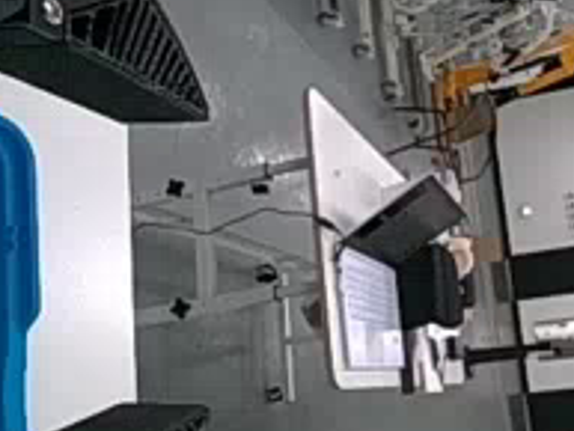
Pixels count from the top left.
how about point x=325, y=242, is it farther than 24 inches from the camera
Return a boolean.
True
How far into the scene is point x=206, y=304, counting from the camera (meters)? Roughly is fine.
1.42 meters.
